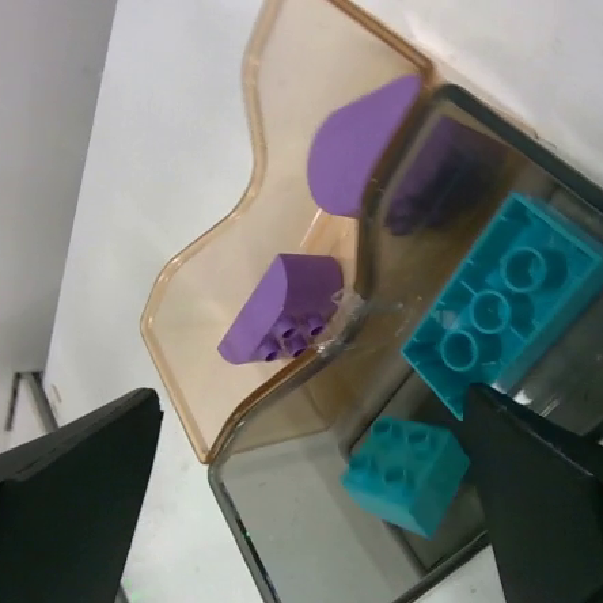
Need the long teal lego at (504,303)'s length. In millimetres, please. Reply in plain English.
My estimate is 64 mm.

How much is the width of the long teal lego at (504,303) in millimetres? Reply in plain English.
Something like 36 mm.

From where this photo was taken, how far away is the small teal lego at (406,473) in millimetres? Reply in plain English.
About 178 mm.

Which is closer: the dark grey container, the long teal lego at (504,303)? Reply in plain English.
The long teal lego is in front.

